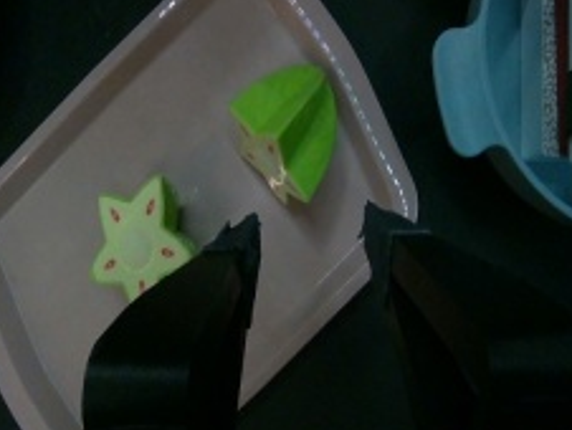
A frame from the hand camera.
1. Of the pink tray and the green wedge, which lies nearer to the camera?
green wedge
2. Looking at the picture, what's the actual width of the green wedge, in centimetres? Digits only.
4.7
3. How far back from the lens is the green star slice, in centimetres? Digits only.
17.4
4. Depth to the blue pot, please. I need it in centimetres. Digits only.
15.3
